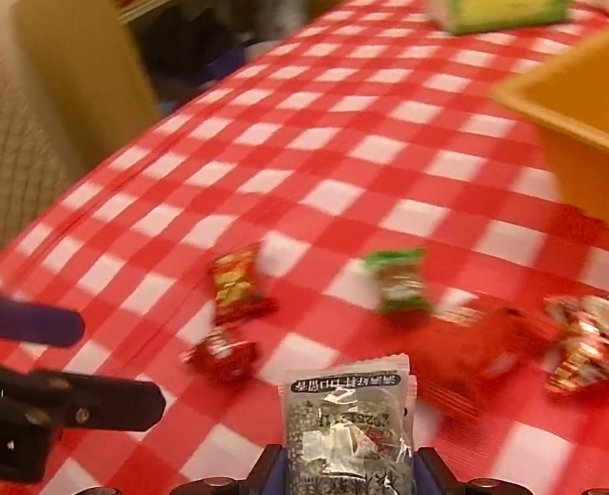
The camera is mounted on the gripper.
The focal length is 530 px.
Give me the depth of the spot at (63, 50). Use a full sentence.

The spot at (63, 50) sits 37.0 in from the camera.

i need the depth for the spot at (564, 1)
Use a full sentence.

The depth of the spot at (564, 1) is 17.9 in.

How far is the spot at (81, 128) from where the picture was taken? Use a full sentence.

From where the picture was taken, the spot at (81, 128) is about 43.4 in away.

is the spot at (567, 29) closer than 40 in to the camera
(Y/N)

Y

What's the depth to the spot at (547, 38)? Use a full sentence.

From the viewpoint of this photo, the spot at (547, 38) is 17.5 in away.

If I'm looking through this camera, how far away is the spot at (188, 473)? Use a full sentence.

In camera coordinates, the spot at (188, 473) has a depth of 8.0 in.

